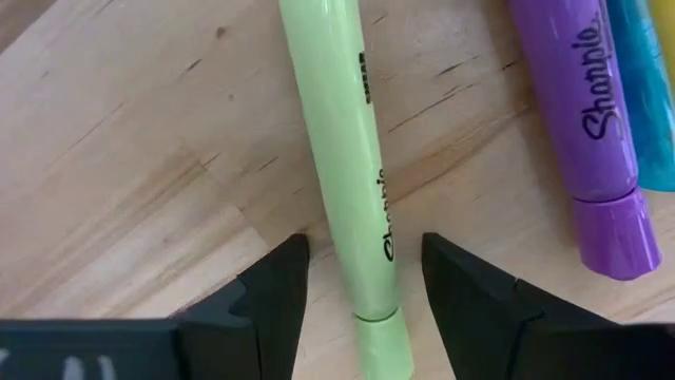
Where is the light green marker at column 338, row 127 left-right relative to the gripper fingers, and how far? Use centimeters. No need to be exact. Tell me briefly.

1 centimetre left, approximately.

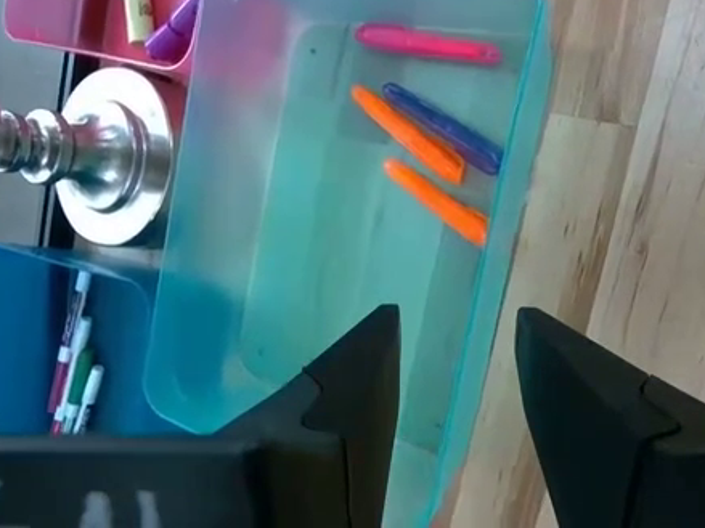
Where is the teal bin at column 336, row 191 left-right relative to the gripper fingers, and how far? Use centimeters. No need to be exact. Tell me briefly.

6 centimetres left, approximately.

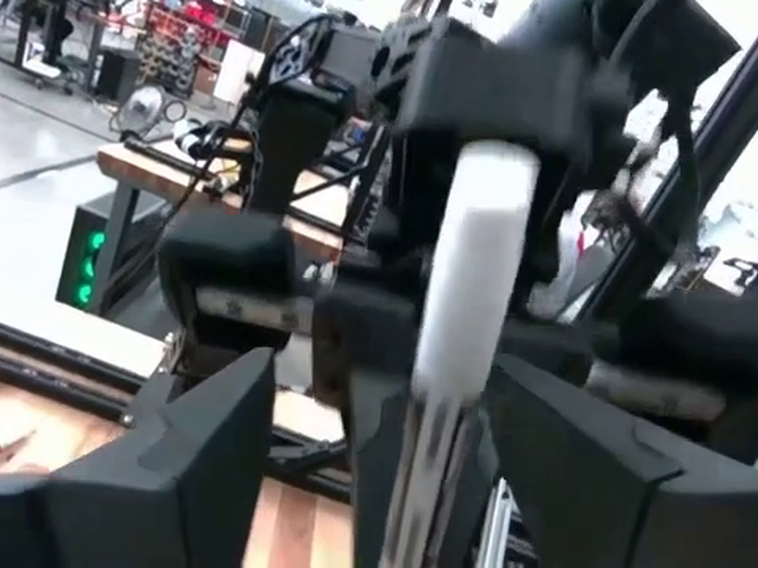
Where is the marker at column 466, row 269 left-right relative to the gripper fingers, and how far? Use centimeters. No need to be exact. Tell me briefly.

1 centimetre right, approximately.

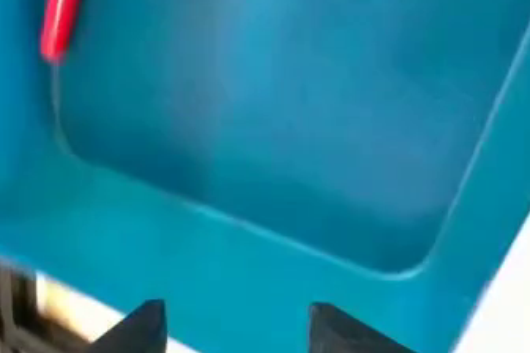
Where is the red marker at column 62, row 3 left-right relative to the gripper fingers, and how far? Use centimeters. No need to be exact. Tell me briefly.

6 centimetres left, approximately.

